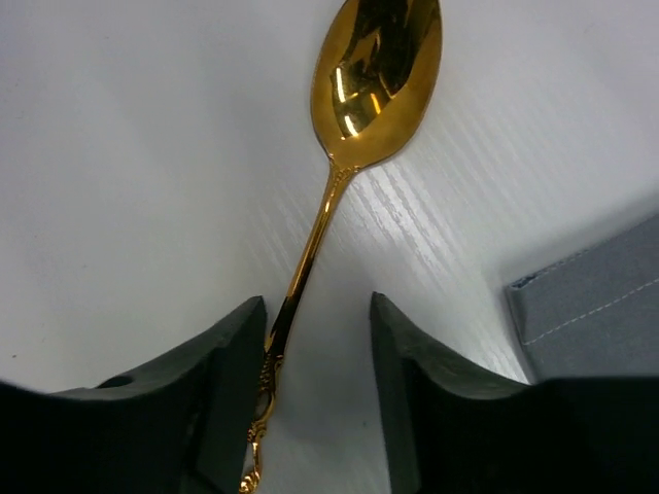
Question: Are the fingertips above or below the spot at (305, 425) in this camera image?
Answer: Above.

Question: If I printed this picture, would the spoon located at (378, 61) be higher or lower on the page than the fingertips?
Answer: Higher.

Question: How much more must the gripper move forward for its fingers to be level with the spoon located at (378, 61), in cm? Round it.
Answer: About 5 cm.

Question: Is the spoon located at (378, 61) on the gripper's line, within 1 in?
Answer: No.

